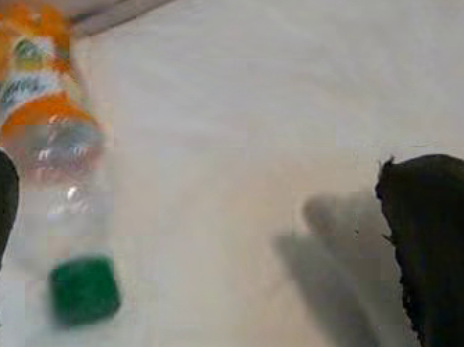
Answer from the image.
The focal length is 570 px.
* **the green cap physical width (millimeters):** 28
